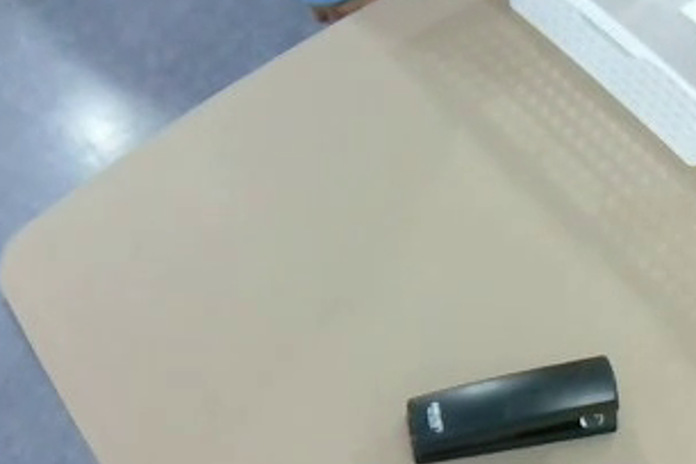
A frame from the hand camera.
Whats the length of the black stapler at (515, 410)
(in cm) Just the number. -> 11.4
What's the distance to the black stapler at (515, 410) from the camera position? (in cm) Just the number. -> 43.4
